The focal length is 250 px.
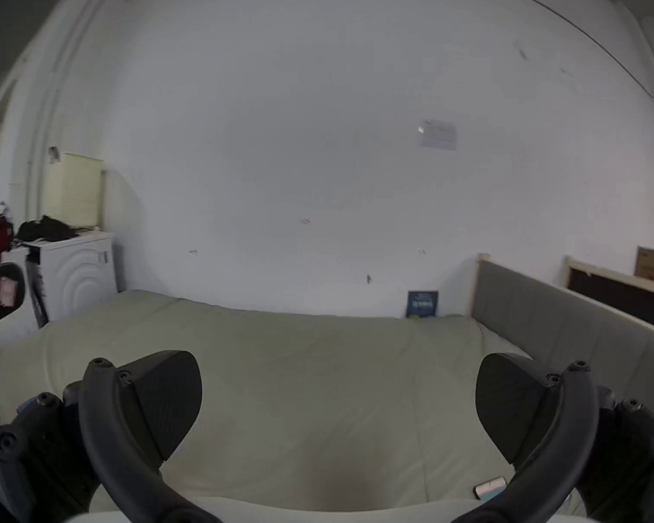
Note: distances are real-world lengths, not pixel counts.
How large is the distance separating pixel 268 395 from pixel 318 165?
39.70 inches

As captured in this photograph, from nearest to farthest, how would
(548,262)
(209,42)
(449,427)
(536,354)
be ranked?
(449,427)
(536,354)
(209,42)
(548,262)

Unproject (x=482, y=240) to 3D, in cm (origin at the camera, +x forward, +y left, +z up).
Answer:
(117.3, -85.4, 10.3)

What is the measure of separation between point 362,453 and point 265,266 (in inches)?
39.26

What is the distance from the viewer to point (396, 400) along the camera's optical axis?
0.612 metres

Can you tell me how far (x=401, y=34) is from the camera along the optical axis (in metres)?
0.950

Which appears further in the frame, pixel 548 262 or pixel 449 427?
pixel 548 262

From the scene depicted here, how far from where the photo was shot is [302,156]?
114.2cm

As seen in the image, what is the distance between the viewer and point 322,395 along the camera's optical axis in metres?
0.635

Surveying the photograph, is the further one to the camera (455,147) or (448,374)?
(455,147)

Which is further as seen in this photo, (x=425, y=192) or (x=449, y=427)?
(x=425, y=192)

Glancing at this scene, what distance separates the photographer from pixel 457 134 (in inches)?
42.00

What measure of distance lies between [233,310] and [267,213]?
0.524 meters

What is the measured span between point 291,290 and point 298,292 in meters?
0.038

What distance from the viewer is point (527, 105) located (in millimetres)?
973

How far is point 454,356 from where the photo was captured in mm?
804

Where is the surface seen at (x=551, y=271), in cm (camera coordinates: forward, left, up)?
(117.6, -148.1, -10.7)

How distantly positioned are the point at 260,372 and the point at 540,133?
6.410 feet

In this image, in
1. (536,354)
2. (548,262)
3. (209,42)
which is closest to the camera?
(536,354)

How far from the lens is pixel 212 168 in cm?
117.4

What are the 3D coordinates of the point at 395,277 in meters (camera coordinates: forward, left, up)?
(1.242, -0.355, -0.085)

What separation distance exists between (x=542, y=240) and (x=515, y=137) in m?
0.660

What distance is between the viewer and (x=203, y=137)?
44.90 inches
